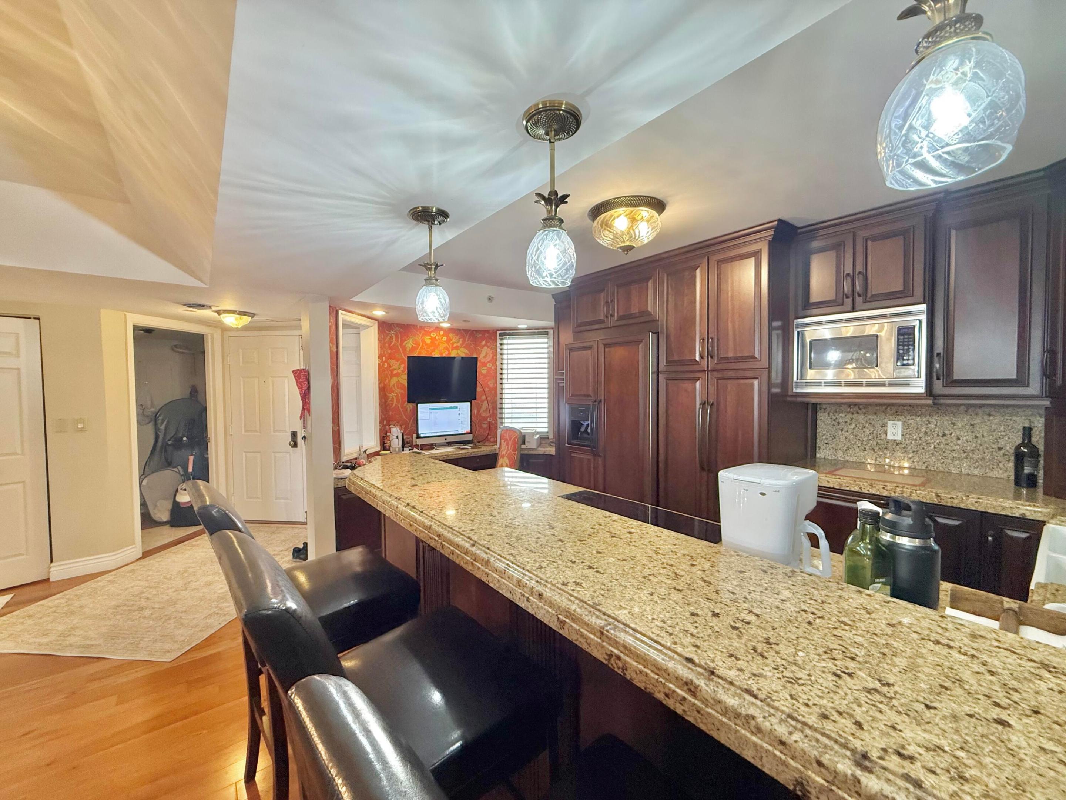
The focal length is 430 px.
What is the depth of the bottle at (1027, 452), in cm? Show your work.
Endpoints: (1027, 424), (1027, 488)
Actual span ≈ 32.3 cm
Span in pixels = 488 − 424 = 64 px
Depth = focal length × actual span / span in pixels = 430 × 32.3 / 64 = 217.0 cm
